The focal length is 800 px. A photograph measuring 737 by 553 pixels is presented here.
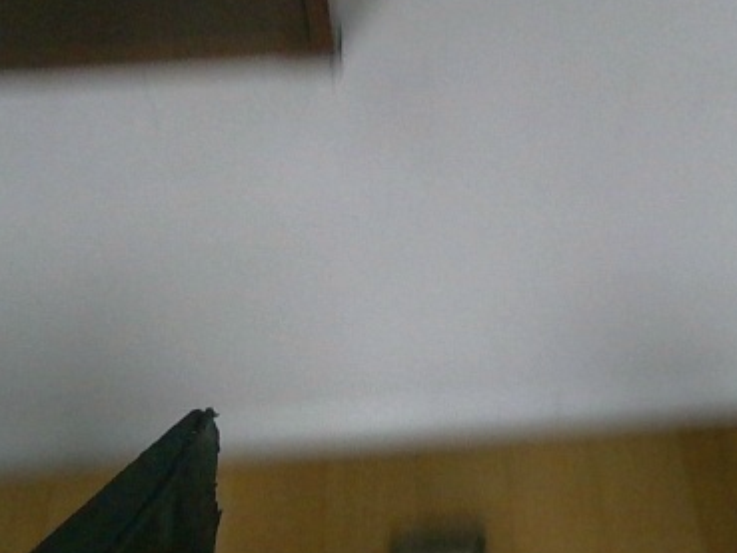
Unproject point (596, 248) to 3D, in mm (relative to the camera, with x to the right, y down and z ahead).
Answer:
(107, -13, 366)

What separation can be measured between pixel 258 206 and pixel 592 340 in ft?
0.562

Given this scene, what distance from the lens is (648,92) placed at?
414 mm

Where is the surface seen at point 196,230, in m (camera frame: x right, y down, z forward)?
(-0.081, -0.022, 0.390)

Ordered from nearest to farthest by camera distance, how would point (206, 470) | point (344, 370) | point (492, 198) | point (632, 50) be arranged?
point (206, 470)
point (344, 370)
point (492, 198)
point (632, 50)

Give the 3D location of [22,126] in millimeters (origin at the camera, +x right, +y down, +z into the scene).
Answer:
(-181, -80, 434)

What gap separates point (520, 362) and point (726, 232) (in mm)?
123

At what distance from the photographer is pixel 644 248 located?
0.364 m

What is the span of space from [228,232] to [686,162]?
0.755ft

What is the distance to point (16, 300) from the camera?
38.0 cm

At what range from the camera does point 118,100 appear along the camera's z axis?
0.437 metres

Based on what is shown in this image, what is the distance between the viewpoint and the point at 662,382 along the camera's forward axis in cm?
33.0

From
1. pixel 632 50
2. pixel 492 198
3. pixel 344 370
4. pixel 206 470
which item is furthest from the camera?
pixel 632 50

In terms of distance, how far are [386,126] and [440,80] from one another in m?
0.044

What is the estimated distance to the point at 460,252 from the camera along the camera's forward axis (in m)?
0.370

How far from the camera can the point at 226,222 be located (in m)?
0.391

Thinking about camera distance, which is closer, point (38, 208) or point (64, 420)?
point (64, 420)

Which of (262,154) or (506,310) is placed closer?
(506,310)

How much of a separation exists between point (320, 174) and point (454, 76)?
9.6cm

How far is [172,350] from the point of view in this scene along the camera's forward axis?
0.358m

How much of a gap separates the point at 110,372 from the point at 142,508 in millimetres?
287

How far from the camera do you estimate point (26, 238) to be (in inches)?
15.65

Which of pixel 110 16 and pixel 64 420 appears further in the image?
pixel 110 16
